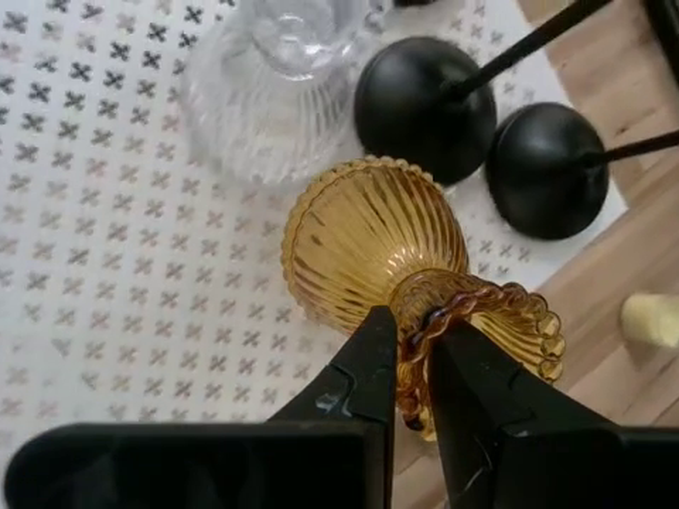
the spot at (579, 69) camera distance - 42.1 centimetres
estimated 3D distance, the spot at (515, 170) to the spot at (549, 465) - 18.7 centimetres
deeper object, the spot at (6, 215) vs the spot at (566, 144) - the spot at (566, 144)
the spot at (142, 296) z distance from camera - 17.9 centimetres
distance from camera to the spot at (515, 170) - 20.9 centimetres
